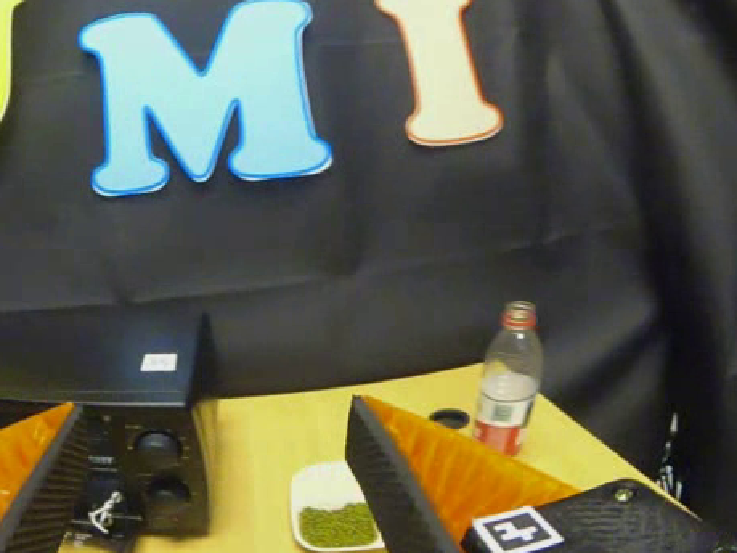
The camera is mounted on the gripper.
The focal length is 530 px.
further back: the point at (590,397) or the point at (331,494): the point at (590,397)
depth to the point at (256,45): 633 mm
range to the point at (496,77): 748 mm
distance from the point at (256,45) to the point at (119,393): 550 mm
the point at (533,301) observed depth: 807 mm
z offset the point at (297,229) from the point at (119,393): 352 mm
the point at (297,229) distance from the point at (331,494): 394 mm
